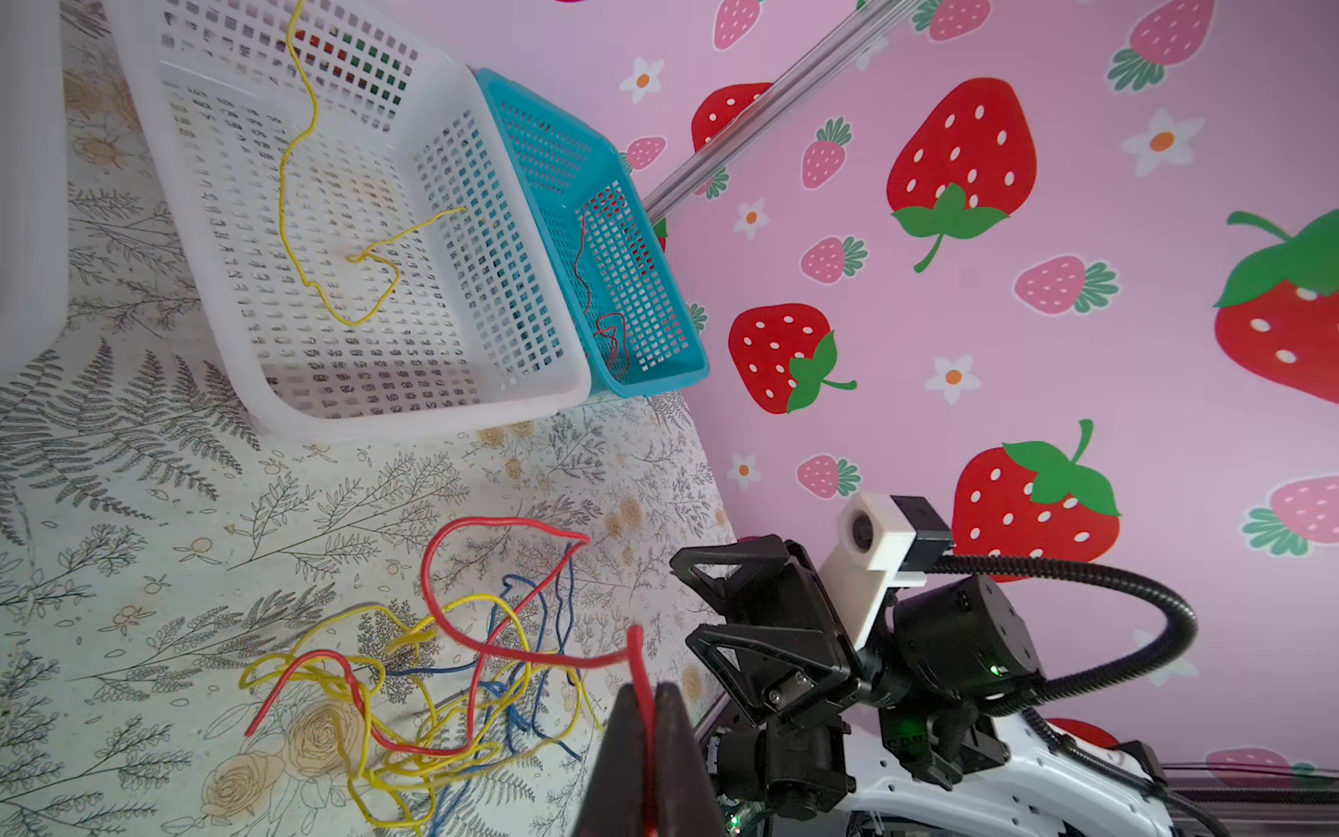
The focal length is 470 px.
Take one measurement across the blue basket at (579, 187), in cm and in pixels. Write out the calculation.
Actual size ≈ 35.8 cm
Opposite edges: (550, 103), (656, 393)
Apparent size = √((656 − 550)² + (393 − 103)²) = 309 px
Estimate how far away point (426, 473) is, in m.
0.392
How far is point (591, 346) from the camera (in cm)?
45.6
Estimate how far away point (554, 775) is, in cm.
38.9
